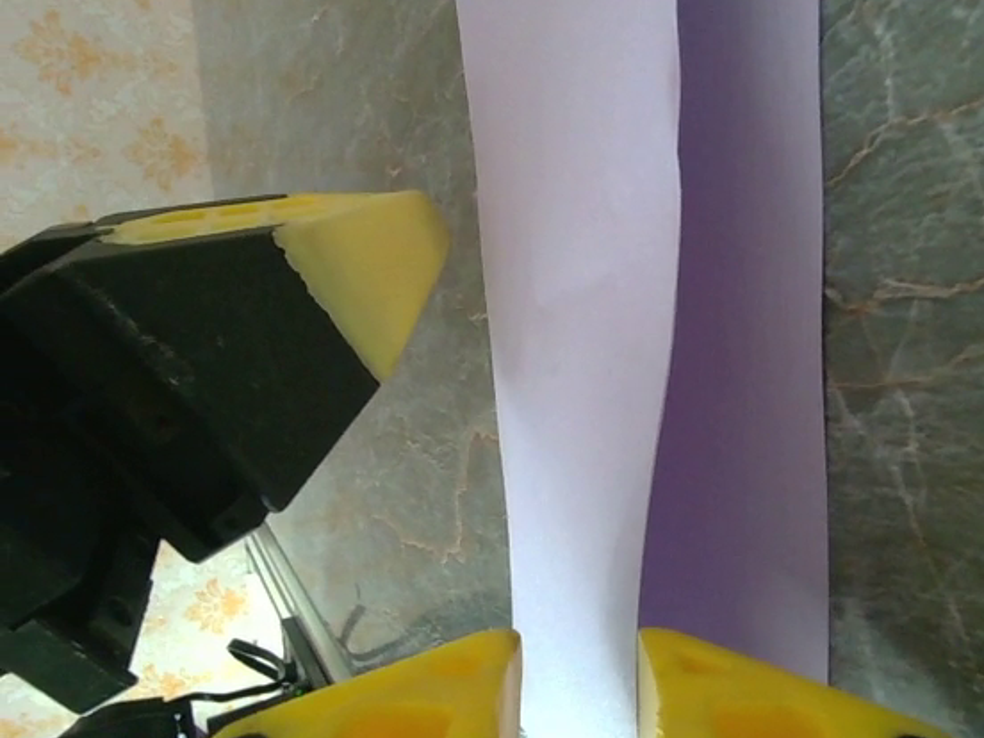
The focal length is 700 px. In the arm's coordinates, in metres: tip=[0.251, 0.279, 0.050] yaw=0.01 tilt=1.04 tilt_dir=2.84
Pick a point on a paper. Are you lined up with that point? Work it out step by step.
Paper: at (567, 57)
Going straight down, the gripper lands at: (761, 597)
Offset right in the image ≈ -0.054 m
Offset up in the image ≈ 0.093 m
Image right, in the arm's axes = (cos(yaw), sin(yaw)) = (cos(0.01), sin(0.01)) = (1.000, 0.010)
Image up, in the arm's axes = (-sin(yaw), cos(yaw)) = (-0.010, 1.000)
Move = offset right × image right + offset up × image up = -0.054 × (1.000, 0.010) + 0.093 × (-0.010, 1.000) = (-0.055, 0.092) m
Goal = tip + move = (0.251, 0.279) + (-0.055, 0.092) = (0.196, 0.371) m
Distance to move = √((-0.055)² + 0.092²) = 0.107 m
Lined up (within 0.02 m)? 0.107 ≥ 0.02, so no
